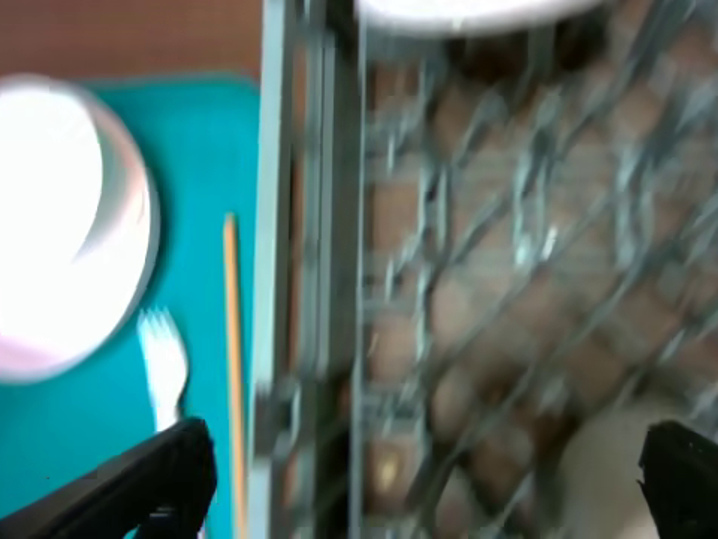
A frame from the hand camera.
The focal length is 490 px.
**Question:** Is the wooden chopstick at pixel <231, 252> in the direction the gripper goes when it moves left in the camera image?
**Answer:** yes

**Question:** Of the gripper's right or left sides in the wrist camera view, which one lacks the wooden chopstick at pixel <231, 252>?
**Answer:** right

